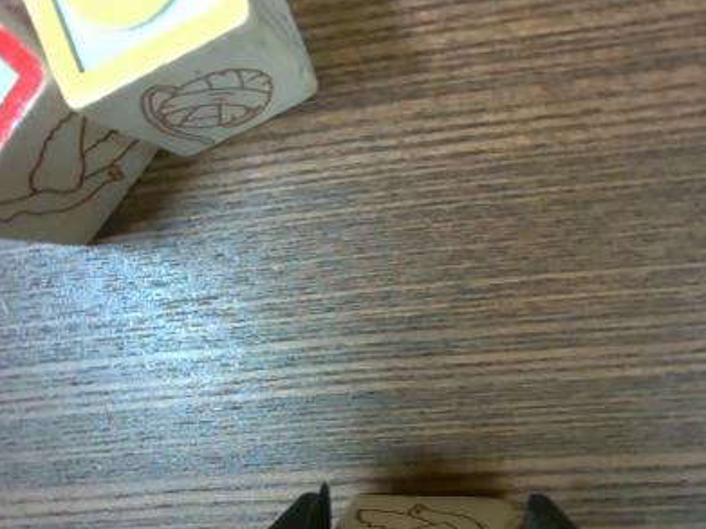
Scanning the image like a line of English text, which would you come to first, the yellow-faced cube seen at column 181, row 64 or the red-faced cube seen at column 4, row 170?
the red-faced cube

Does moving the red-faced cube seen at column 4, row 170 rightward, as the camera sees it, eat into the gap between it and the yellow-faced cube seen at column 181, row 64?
yes

